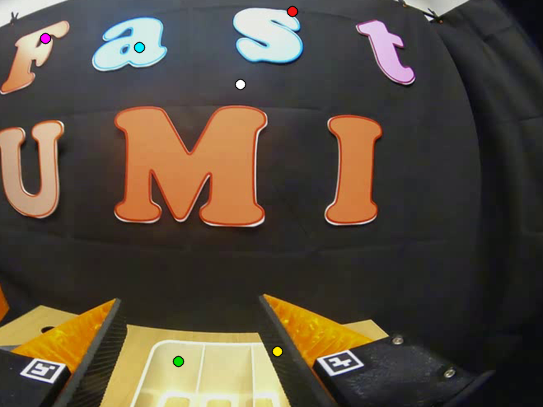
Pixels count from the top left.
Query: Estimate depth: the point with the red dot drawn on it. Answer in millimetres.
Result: 591 millimeters.
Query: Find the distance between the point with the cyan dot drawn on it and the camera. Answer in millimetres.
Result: 523 millimeters.
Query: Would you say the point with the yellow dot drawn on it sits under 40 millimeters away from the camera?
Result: No.
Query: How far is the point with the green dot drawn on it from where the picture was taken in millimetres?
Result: 364 millimeters.
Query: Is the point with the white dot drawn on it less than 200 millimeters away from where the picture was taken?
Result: No.
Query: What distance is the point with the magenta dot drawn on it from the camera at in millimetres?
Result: 446 millimeters.
